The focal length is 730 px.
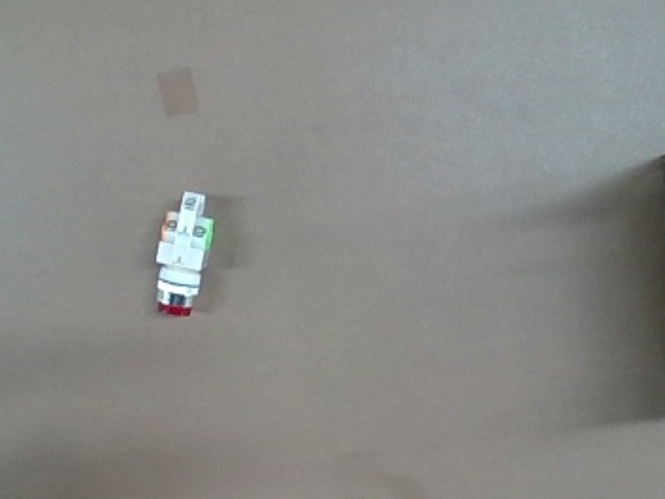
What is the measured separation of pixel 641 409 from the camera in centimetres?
54.1

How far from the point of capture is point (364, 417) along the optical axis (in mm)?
529

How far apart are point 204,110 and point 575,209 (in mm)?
268

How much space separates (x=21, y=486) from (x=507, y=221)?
0.405m

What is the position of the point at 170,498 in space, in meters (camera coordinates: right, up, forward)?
(-0.121, -0.186, 0.524)

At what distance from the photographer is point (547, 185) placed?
527 millimetres

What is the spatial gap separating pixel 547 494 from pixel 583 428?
0.057m

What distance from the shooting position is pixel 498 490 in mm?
539

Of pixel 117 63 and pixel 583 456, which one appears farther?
pixel 583 456

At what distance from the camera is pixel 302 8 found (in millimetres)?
508

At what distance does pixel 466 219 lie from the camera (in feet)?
1.720

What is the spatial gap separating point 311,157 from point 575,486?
1.027ft

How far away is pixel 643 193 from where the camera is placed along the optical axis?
53.1cm

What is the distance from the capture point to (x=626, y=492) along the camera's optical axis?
21.48 inches

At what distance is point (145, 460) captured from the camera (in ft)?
1.710

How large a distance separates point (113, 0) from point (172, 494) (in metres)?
0.351

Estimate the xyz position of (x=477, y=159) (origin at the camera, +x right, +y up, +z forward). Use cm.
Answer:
(10.0, 6.1, 52.2)

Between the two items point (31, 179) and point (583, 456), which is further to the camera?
point (583, 456)

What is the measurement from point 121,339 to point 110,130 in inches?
5.77

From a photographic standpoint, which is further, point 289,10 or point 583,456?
point 583,456

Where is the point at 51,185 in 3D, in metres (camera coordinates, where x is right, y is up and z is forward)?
(-0.196, 0.044, 0.504)
